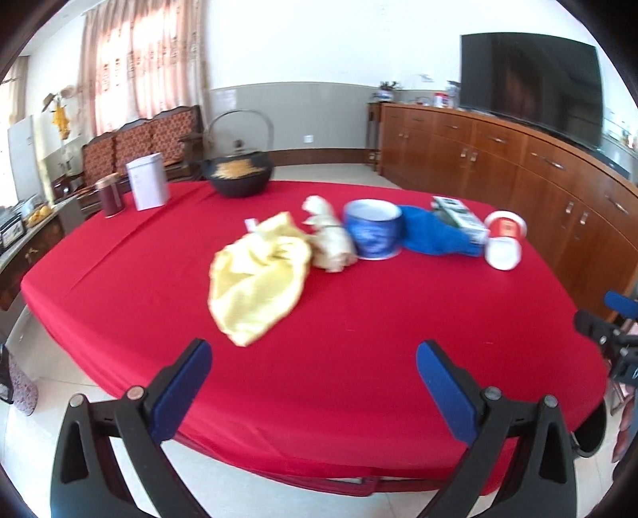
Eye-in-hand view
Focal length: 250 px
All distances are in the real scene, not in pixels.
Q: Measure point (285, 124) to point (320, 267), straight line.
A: Approximately 8.3 ft.
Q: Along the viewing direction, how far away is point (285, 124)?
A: Approximately 7.4 ft.
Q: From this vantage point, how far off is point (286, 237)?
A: Approximately 0.9 ft.
